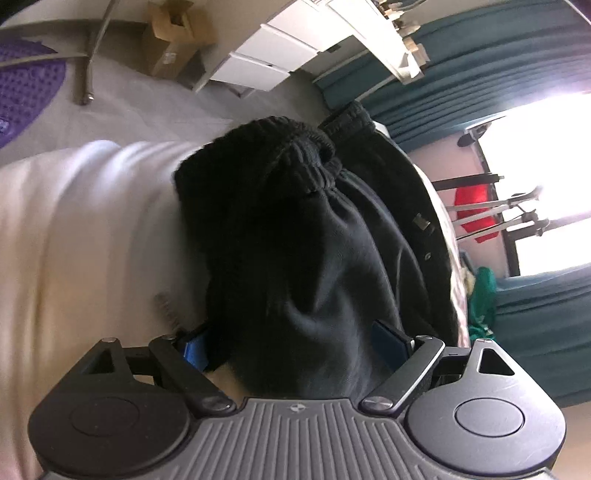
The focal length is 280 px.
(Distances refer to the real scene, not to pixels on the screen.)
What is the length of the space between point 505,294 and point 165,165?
84.03 inches

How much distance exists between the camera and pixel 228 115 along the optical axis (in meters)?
1.141

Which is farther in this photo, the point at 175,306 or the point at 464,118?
the point at 464,118

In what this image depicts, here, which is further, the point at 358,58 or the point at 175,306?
the point at 358,58

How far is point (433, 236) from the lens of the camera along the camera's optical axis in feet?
1.185

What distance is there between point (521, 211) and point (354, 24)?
3.837 ft

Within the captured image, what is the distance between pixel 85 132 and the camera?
63.9 cm

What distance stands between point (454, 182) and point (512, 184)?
108.6 cm

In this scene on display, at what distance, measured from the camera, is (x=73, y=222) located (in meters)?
0.118

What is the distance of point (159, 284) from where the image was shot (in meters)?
0.152

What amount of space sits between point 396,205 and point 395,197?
0.011m

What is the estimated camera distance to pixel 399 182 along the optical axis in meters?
0.361

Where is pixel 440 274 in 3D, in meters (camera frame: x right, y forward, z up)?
(0.200, 0.362, -0.022)

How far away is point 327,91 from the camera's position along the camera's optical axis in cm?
186.3

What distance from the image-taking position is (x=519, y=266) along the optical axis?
5.453ft

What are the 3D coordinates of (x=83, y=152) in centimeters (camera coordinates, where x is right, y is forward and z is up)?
(-14.9, 13.7, 7.3)

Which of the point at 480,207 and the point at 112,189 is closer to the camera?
the point at 112,189

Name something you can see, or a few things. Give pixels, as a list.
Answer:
- purple mat [22,85]
- black garment [303,258]
- ribbed elastic band [291,147]
- cardboard box [173,33]
